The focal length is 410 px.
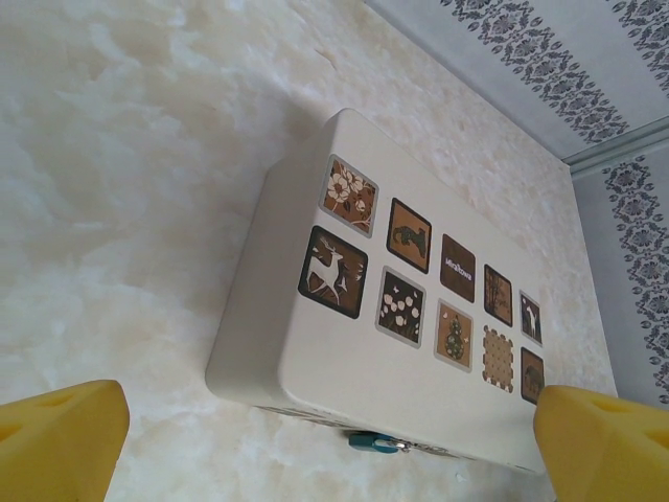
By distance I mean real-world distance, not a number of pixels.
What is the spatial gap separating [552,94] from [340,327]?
25.74 inches

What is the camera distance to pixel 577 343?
0.595 meters

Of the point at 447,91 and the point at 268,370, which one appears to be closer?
the point at 268,370

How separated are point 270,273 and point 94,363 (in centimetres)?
10.0

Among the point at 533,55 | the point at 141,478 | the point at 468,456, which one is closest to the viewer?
the point at 141,478

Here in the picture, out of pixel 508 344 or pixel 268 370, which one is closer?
pixel 268 370

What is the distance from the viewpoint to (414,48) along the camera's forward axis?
0.510m

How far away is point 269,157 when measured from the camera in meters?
0.314

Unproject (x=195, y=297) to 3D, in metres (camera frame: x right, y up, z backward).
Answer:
(-0.080, -0.026, -0.250)

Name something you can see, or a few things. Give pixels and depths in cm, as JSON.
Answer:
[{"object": "padlock", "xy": [373, 442], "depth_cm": 26.4}, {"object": "white box", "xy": [314, 355], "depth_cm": 19.2}]

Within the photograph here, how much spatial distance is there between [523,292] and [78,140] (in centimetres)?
33.5

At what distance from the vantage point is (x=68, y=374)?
0.199m

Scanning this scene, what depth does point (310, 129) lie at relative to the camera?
1.155ft

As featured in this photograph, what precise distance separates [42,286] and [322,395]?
148 mm

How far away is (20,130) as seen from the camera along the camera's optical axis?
0.212 m

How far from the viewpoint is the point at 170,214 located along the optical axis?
0.830 ft

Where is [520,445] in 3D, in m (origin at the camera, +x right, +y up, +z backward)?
(0.133, -0.131, -0.281)

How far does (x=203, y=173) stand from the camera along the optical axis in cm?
27.5
